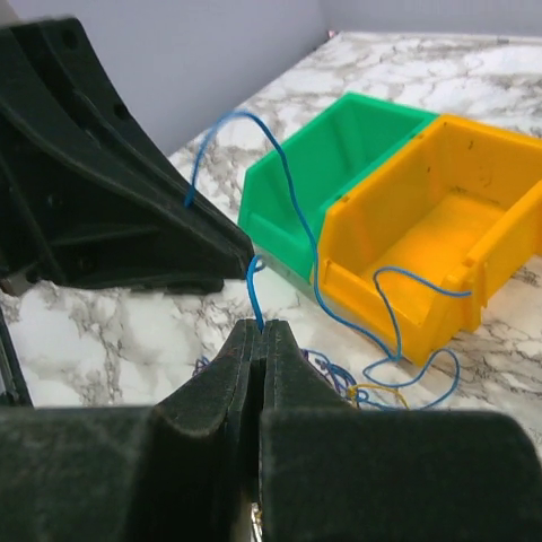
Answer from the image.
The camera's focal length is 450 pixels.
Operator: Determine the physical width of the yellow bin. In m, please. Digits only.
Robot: 0.13
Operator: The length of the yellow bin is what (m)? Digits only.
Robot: 0.19
